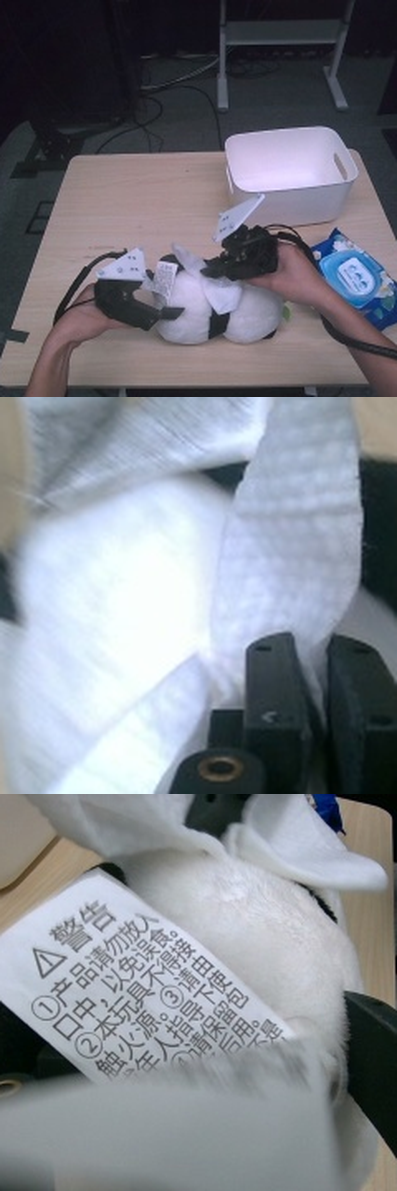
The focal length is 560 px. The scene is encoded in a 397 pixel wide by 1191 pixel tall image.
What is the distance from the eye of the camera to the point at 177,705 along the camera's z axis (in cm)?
12.0

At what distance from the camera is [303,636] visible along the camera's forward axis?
11.3 centimetres

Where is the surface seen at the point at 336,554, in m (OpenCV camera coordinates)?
(0.027, -0.008, 0.109)

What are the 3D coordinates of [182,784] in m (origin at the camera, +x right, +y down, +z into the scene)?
(-0.002, 0.022, 0.065)

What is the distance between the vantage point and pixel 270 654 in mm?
96

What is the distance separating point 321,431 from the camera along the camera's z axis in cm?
10.6

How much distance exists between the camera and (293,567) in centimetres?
11.5

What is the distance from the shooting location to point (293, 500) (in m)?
0.112

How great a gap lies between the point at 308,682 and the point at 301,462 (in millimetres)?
43

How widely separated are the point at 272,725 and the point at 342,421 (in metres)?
0.061

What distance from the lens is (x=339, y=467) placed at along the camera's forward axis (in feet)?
0.346

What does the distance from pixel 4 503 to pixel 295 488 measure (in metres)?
0.254

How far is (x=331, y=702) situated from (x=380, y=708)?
1.8 cm

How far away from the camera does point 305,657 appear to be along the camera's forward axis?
0.111 meters

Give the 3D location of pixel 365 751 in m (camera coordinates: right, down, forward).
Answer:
(0.022, 0.020, 0.070)

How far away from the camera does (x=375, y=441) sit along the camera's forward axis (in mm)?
314
